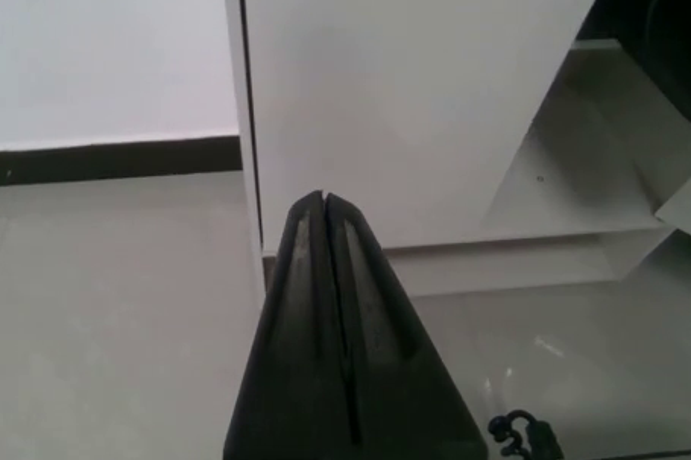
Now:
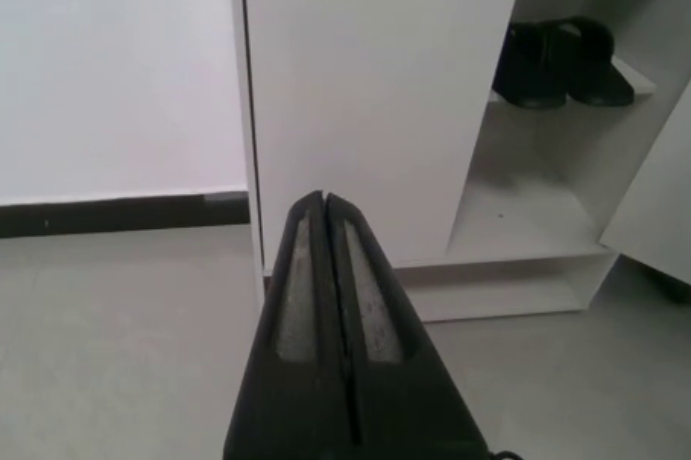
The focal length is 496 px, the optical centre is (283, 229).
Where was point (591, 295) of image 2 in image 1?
[631, 267]
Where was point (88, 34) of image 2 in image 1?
out of view
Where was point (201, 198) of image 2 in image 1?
[188, 143]
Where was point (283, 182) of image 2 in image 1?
[288, 158]
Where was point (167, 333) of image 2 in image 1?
[153, 307]
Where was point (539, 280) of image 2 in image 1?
[573, 246]
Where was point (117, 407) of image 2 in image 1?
[100, 397]
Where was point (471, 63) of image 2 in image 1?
[553, 8]
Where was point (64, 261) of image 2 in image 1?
[32, 219]
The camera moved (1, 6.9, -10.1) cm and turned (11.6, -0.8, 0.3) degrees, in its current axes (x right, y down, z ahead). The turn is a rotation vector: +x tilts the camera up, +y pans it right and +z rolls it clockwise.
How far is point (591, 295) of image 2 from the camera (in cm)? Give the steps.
Match in image 1: (631, 267)
Lens distortion: small
Without the rotation = (631, 267) rotated by (-11.6, 0.8, -0.3) degrees = (655, 370)
Parallax in y = 370 - 295 = 75 px
Pixels from centre = 370 - 229 = 141 px
Depth = (focal length × move down - pixels from centre × move ahead) / parallax = (496 × 6.9 - 141 × (-10.1)) / 75 = (3422.4 - (-1424.1)) / 75 = 4846.5 / 75 = 64.6 cm
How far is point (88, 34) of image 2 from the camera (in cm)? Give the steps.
Match in image 1: out of view, so can't triangulate
Depth by eye ≈ 60.8 cm
